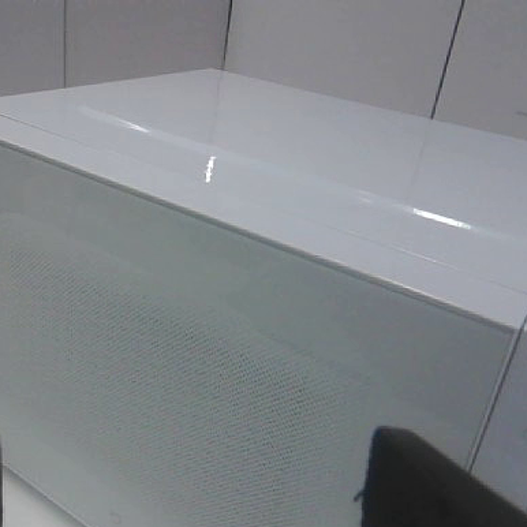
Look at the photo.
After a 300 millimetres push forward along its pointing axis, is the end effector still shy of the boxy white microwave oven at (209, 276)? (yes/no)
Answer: No.
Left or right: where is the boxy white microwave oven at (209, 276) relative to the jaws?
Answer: right
